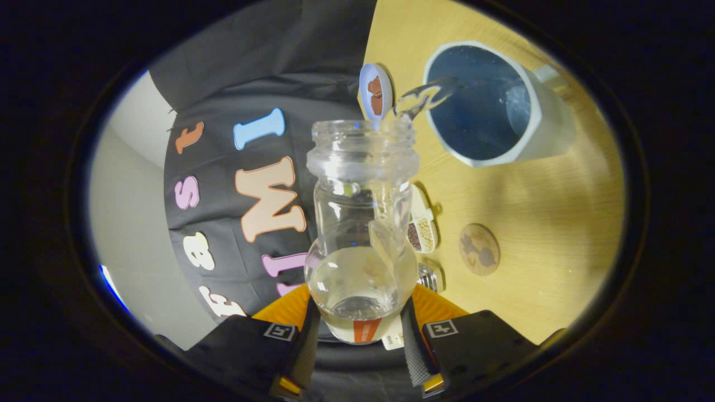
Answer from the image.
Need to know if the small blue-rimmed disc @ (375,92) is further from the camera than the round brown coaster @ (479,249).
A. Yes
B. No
A
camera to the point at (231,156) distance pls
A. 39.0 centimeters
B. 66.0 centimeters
B
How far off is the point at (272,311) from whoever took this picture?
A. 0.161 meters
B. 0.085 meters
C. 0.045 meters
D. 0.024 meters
B
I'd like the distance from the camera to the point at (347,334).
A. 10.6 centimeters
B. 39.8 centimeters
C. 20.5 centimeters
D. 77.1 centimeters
A
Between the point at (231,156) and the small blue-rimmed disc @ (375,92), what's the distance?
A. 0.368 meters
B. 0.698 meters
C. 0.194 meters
B
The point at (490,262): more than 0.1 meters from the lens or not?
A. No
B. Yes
B
